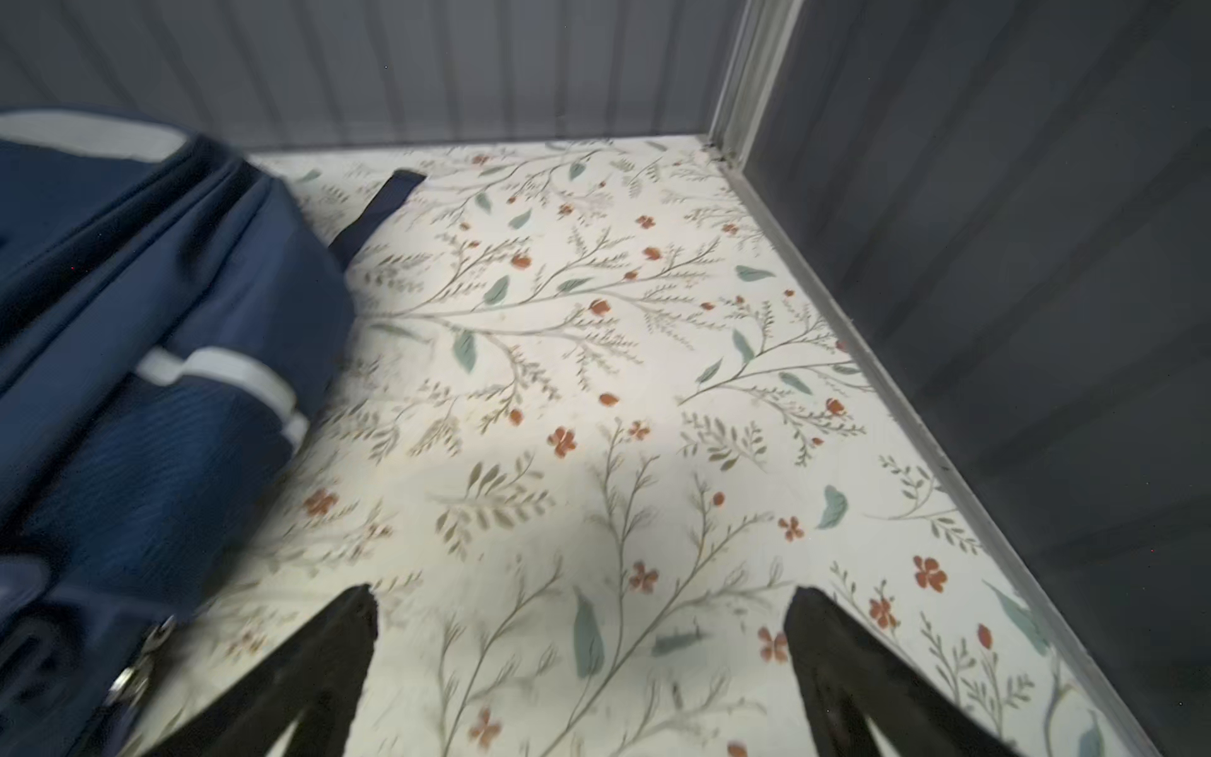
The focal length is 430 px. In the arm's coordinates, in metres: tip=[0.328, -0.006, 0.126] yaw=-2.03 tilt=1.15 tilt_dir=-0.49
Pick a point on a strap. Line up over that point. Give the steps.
Strap: at (388, 200)
Where the gripper would land: (561, 672)
Offset right in the picture ≈ -0.155 m
Offset up in the picture ≈ 0.313 m
Picture right, in the arm's axes = (cos(yaw), sin(yaw)) = (cos(-2.03), sin(-2.03)) = (-0.443, -0.896)
Picture up, in the arm's axes = (-sin(yaw), cos(yaw)) = (0.896, -0.443)
Move = offset right × picture right + offset up × picture up = -0.155 × (-0.443, -0.896) + 0.313 × (0.896, -0.443) = (0.349, 0.000) m
Target = tip + move = (0.328, -0.006) + (0.349, 0.000) = (0.677, -0.006) m
Length of the move = √(0.349² + 0.000²) = 0.349 m
Lined up already (within 0.02 m)? 0.349 ≥ 0.02, so no
